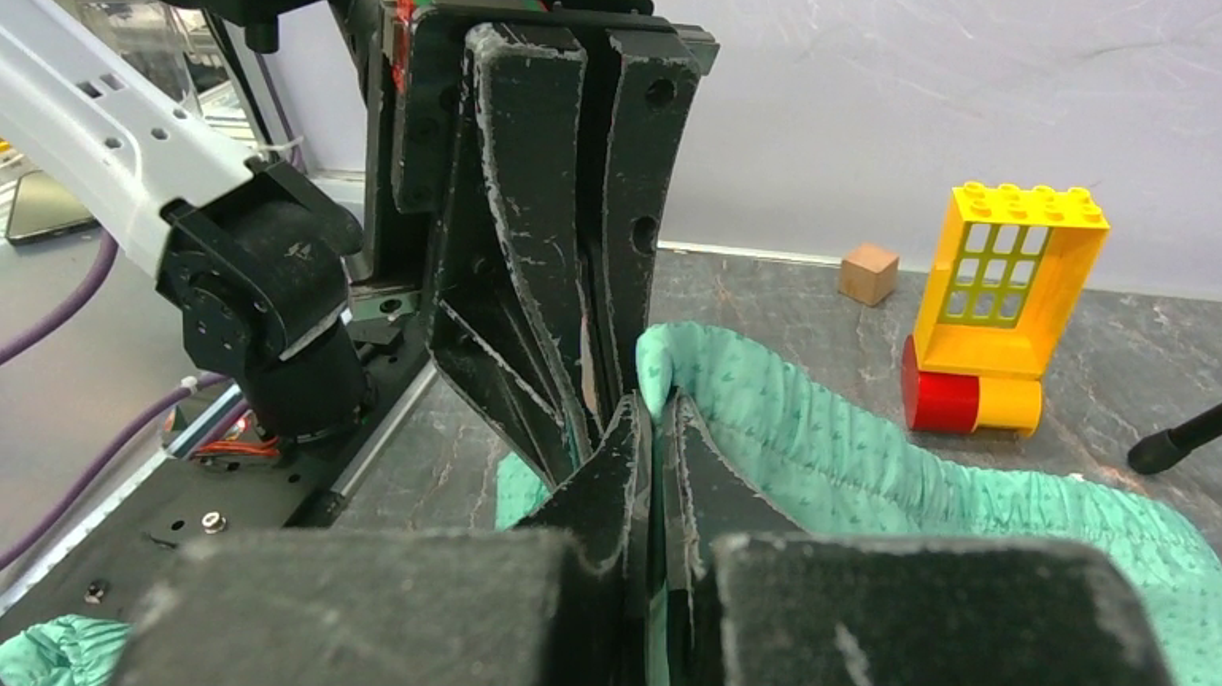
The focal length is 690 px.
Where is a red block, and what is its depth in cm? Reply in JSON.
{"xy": [939, 396], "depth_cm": 37.1}
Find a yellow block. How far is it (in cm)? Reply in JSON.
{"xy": [1009, 396], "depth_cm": 36.5}
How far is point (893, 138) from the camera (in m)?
0.54
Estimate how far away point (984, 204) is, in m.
0.32
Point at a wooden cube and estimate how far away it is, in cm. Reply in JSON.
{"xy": [870, 265], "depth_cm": 47.6}
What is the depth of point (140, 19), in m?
0.65
